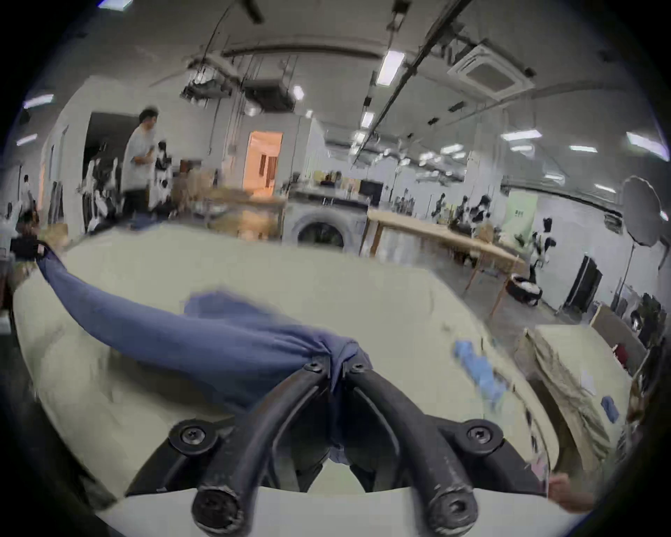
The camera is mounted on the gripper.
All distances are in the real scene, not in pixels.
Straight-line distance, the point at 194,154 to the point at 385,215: 5.66 meters.
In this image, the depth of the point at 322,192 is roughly 1.30 meters.
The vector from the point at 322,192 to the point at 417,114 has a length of 8.52 meters.
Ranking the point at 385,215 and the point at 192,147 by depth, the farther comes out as the point at 192,147.
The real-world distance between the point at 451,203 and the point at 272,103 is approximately 6.32 meters.
